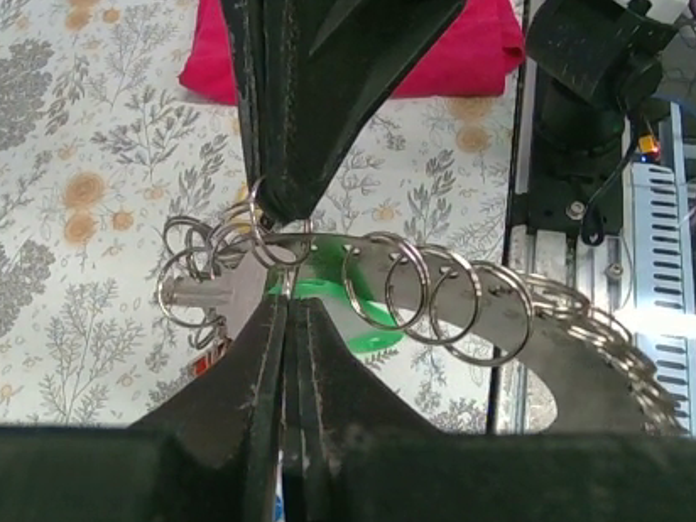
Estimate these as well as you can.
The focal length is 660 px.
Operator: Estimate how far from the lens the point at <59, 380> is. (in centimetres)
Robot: 48.8cm.
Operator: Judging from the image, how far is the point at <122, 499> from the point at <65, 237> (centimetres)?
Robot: 57.1cm.
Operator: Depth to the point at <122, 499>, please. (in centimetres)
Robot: 3.1cm.
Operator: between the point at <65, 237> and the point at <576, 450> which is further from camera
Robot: The point at <65, 237>.
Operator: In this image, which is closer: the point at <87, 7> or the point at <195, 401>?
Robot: The point at <195, 401>.
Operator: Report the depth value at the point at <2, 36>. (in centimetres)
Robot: 68.7cm.
